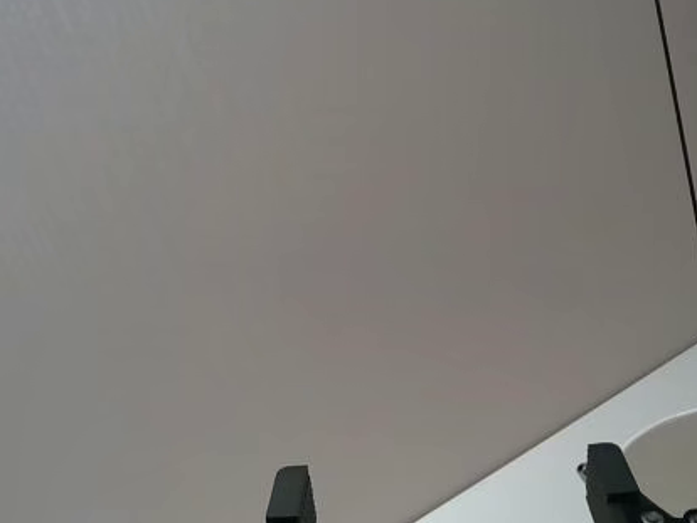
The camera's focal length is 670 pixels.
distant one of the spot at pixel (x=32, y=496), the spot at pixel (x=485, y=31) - The spot at pixel (x=485, y=31).
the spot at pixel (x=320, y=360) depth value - 38.3 centimeters.
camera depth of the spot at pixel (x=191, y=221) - 34.7 centimeters.
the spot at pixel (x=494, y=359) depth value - 43.2 centimeters.
